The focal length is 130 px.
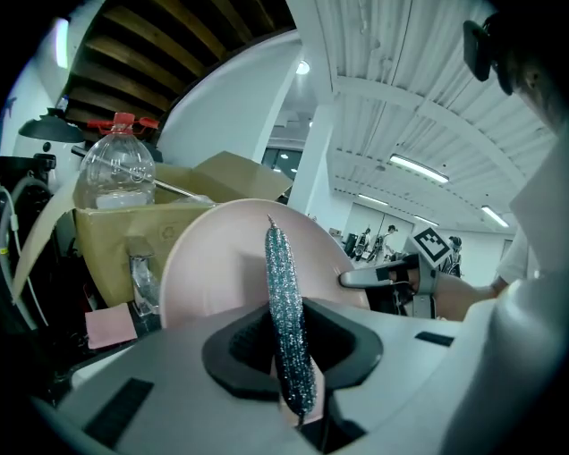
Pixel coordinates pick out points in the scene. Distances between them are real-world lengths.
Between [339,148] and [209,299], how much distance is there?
353.5cm

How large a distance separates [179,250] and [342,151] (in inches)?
141.11

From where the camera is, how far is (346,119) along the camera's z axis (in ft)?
5.87

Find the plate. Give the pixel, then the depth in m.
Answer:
[211,267], 0.108 m

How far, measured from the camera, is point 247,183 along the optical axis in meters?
0.65

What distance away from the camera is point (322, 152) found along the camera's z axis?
146.0 centimetres

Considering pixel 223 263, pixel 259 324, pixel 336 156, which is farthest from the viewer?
pixel 336 156

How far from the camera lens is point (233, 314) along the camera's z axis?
7.1 centimetres

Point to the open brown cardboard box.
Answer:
[114, 246]

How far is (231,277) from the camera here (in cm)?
12.0

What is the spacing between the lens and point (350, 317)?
63 millimetres

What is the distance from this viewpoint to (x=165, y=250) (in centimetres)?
26.2

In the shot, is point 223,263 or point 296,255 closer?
point 223,263

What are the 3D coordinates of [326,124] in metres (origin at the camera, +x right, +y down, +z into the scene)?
(0.533, -1.306, 1.430)

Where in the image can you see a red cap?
[123,118]

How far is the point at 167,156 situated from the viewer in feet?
3.79

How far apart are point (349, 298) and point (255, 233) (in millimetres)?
177

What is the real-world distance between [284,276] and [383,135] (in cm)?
287.9

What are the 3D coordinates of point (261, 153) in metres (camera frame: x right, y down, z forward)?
(-0.152, -0.497, 0.832)

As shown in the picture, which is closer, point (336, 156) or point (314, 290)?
point (314, 290)
